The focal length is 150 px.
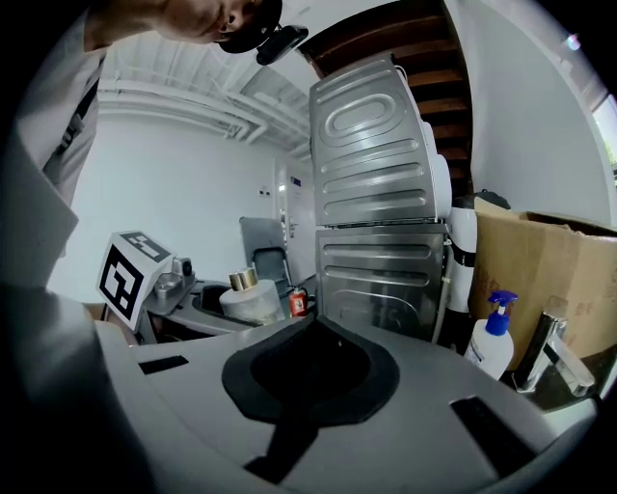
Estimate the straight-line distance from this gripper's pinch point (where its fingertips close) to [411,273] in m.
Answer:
0.462

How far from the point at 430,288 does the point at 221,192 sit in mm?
2014

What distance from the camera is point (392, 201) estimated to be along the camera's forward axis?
1.457 feet

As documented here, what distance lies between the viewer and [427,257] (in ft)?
1.289

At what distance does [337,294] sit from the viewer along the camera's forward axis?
0.610 metres

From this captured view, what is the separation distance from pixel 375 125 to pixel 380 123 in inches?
0.78

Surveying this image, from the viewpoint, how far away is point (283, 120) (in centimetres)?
144.6

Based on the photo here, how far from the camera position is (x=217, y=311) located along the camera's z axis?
0.533 feet

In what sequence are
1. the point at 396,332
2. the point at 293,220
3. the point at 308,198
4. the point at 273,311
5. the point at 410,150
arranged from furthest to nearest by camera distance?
the point at 308,198, the point at 293,220, the point at 396,332, the point at 410,150, the point at 273,311

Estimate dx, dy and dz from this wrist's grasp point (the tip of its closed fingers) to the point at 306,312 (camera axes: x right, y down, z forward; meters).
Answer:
(-0.053, 0.435, 0.891)

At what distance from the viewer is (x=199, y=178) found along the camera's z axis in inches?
50.70

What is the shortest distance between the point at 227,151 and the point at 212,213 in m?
0.844

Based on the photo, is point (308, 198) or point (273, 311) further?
point (308, 198)

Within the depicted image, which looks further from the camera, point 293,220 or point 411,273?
point 293,220

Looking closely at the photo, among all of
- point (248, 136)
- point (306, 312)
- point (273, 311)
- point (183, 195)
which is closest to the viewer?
point (273, 311)

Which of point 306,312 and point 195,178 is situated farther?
point 195,178

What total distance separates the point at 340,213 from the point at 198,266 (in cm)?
157.2

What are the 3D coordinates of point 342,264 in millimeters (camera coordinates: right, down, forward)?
(117, 81, 585)

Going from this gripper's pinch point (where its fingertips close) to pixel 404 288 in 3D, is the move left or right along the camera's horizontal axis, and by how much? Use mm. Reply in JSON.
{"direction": "right", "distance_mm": 318}

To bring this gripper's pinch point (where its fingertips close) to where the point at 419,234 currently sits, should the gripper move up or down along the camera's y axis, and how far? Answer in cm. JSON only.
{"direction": "up", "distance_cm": 8.5}

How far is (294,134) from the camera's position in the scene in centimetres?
203.1

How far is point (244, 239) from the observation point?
1.562m

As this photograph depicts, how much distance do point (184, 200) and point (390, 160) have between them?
1.800m

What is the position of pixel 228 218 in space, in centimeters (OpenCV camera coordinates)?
(-103.2, -32.1, 159.3)

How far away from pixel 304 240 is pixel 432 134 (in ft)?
7.318

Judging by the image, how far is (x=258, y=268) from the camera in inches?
65.66

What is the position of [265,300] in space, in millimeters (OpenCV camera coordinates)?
(-49, 56, 136)
